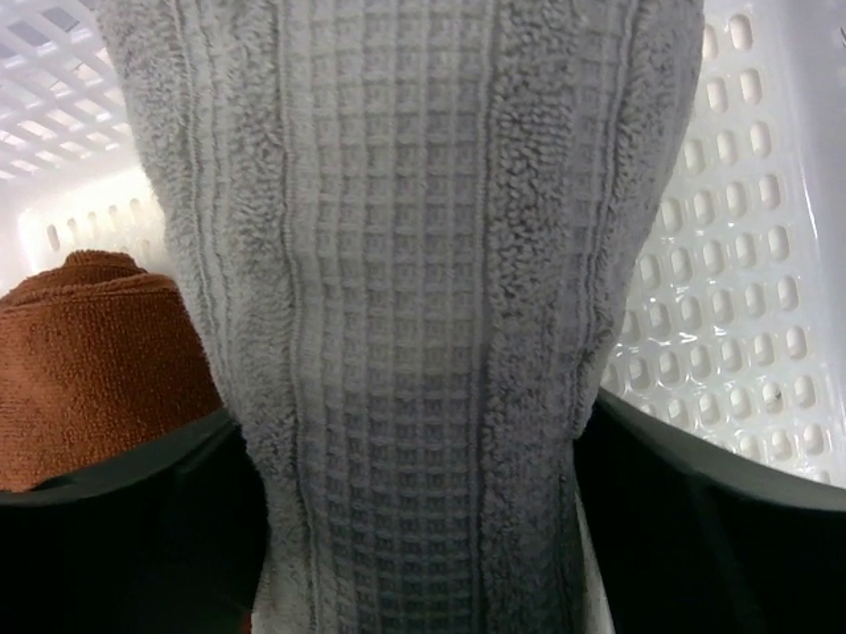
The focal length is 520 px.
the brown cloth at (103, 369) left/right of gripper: Left.
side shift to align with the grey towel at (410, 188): 0.2 cm left.
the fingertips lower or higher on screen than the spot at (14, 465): Higher.
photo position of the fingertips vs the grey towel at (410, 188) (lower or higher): Lower.
